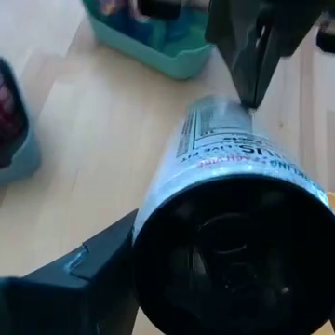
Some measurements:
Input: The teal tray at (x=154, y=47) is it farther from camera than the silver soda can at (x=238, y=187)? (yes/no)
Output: Yes
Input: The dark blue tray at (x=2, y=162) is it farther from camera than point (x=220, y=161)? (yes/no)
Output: Yes
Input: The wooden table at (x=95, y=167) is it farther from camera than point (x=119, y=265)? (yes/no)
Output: Yes
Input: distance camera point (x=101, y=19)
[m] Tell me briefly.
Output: The camera is separated from point (x=101, y=19) by 0.436 m.
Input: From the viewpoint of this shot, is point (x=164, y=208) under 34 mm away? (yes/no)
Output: No
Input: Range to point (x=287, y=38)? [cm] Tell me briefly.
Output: The camera sees point (x=287, y=38) at a depth of 19.8 cm.
